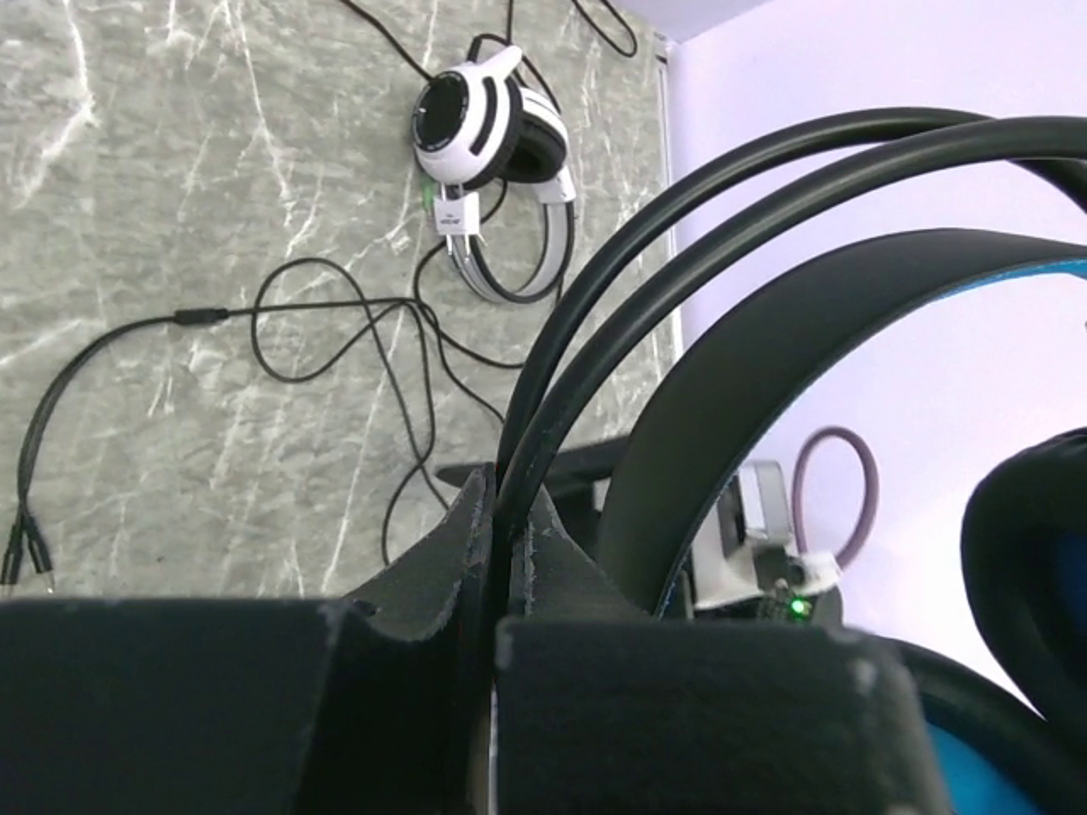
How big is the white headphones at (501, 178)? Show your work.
Real span ≈ 23.4 cm
Edge pixels: (467, 63), (538, 299)
Apparent span = √((538 - 467)² + (299 - 63)²) = 246 px
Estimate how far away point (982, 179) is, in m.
0.67
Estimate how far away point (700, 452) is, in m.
0.13
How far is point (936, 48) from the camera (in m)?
0.69
